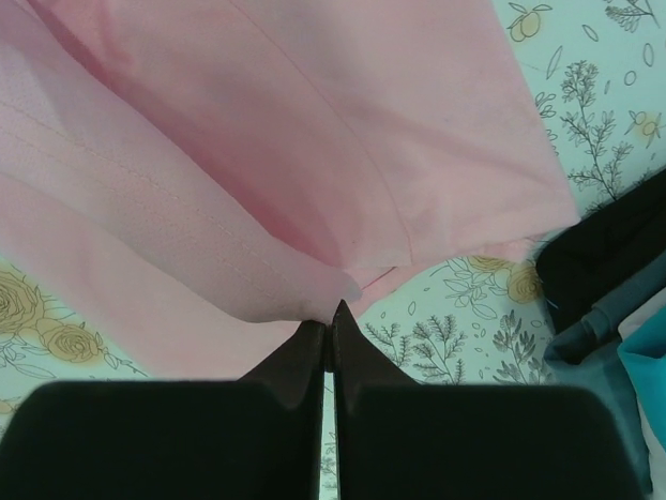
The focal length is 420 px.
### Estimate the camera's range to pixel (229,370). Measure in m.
I'd estimate 0.250 m.

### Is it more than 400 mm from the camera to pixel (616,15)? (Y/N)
N

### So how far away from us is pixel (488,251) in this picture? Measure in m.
It's 0.220 m away.

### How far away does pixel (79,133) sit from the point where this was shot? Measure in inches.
5.2 in, roughly.

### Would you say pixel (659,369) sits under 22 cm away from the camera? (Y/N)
Y

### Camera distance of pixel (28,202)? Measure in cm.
Somewhere near 18.8 cm.

